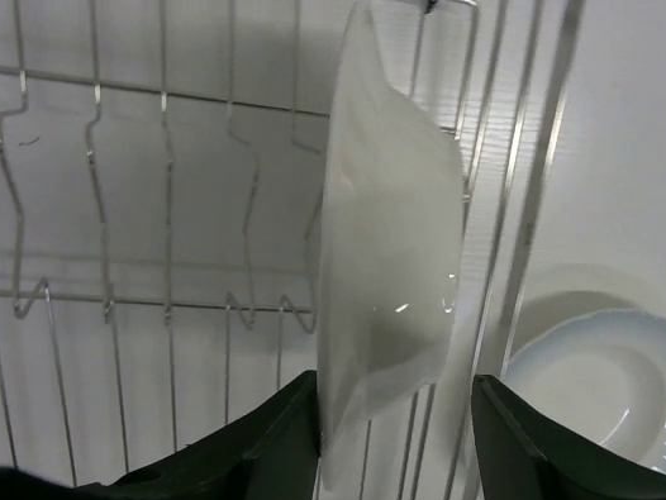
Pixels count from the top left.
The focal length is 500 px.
Please estimate the fingertips' distance from the white plate at (619, 376). (in centimeters)
28.1
Check: the dish rack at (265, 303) lies to the left of the end effector? Return a boolean.
true
Give the along-axis distance from the fingertip plane to the dish rack. (in centimeters)
12.4
